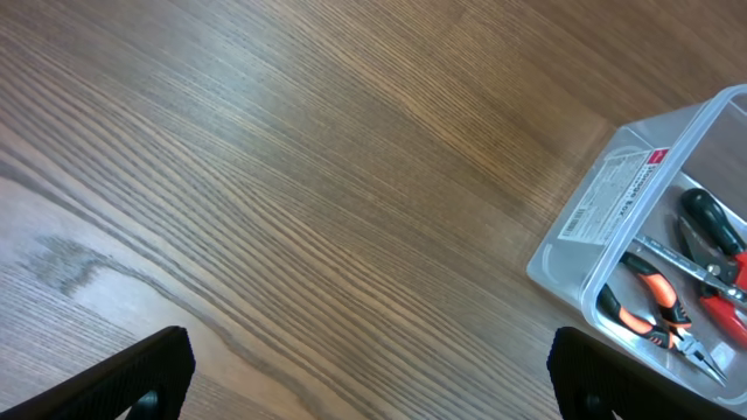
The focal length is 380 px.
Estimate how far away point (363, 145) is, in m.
0.309
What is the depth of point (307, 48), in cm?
29.9
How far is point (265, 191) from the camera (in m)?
0.304
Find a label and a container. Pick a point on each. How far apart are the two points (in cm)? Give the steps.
Label: at (628, 169), depth ≈ 27.3 cm
Container: at (672, 152), depth ≈ 23.4 cm
Difference in the image plane ≈ 0.7 cm
Depth difference = 27.3 - 23.4 = 3.9 cm
Straight-line distance = sqrt(difference in the image plane^2 + depth difference^2) = sqrt(0.7^2 + 3.9^2) = 4.0 cm
